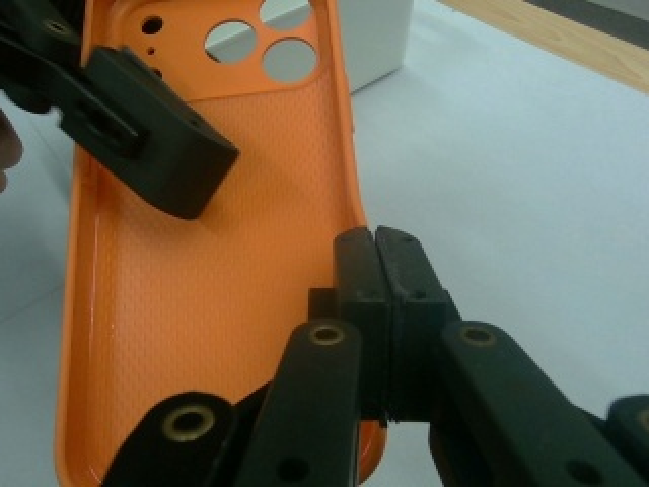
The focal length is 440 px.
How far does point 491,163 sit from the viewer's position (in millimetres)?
318

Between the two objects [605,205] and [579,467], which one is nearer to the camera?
[579,467]

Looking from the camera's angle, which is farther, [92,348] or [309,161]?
[309,161]

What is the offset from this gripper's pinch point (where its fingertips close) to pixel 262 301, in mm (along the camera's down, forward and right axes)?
(10, 15, -28)

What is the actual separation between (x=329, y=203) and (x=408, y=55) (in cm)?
30.9

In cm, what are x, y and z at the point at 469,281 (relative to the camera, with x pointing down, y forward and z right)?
(2.3, 26.4, 8.7)

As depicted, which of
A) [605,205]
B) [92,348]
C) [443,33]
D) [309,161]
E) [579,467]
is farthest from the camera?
[443,33]

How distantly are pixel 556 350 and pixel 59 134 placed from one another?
0.401 meters

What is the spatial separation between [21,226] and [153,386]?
0.861 feet

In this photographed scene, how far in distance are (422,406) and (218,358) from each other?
6.2cm

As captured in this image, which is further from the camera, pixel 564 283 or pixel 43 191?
pixel 43 191

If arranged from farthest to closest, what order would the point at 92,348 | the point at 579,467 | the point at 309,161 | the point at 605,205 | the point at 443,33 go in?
the point at 443,33 > the point at 605,205 > the point at 309,161 > the point at 92,348 > the point at 579,467

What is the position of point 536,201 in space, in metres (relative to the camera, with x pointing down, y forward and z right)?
(-0.028, 0.294, 0.143)

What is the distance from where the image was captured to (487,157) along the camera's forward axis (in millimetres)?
321

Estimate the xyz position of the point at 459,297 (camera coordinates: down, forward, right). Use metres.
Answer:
(0.032, 0.258, 0.079)

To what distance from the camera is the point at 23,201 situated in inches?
12.92

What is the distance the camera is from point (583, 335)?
0.239m

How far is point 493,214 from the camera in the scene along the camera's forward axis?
11.45 inches

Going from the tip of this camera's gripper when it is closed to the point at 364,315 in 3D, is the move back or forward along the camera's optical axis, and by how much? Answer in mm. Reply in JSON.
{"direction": "back", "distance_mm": 39}

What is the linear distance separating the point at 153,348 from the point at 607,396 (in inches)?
8.60

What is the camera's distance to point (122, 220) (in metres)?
0.149

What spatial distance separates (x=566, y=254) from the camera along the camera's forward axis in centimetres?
26.9

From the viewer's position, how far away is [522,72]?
37.7 cm

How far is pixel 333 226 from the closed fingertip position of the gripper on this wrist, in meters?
0.032

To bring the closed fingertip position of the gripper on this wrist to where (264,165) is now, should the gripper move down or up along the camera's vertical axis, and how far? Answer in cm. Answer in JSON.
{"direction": "up", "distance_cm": 3.4}

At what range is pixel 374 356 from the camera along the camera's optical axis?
0.075m

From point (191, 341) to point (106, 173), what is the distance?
72mm
